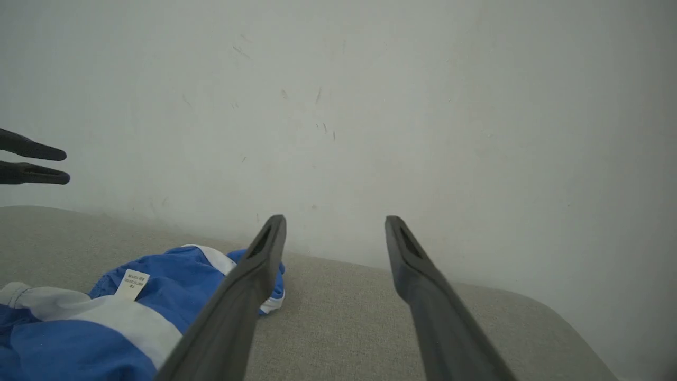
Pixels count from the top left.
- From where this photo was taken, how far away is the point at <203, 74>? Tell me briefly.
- The distance from the camera to the point at <203, 74> is 48.1 centimeters.
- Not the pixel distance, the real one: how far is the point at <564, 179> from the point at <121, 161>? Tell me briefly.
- Measured in 3D, the distance from the point at <564, 179> to the point at <121, 161> is 90.0 centimeters.
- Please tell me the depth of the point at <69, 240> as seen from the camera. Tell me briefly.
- Relative to the camera, the point at <69, 240> sits at a depth of 39.4 centimeters.
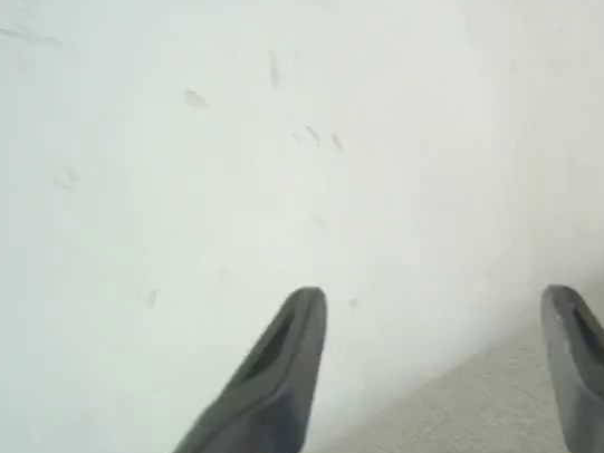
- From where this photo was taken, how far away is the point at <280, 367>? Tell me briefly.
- The distance from the camera to the point at <280, 367> is 8.8 centimeters.
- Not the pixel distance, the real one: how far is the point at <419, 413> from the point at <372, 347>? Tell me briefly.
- Measured in 3D, the distance from the point at <419, 413> to the point at <372, 347> is 14.0 centimeters.
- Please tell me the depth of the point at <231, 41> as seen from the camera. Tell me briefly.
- Relative to the camera, the point at <231, 41> sits at a depth of 42.8 centimeters.
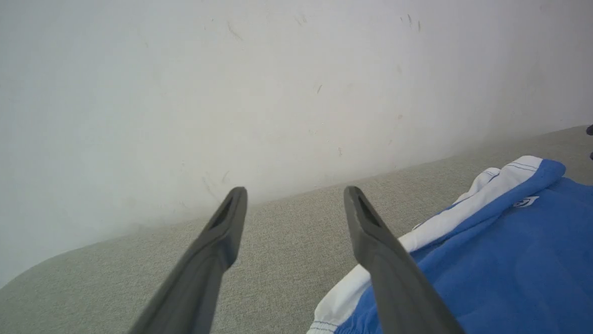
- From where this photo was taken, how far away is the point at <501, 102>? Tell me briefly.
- The distance from the camera to the point at <501, 102> is 48.9 centimeters.
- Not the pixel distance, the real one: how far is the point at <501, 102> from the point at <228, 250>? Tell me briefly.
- Measured in 3D, the distance from the point at <501, 102> to the point at <228, 250> is 63.3 centimeters.
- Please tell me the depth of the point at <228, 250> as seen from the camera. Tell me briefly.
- Relative to the camera, the point at <228, 250> sits at a depth of 8.1 centimeters.
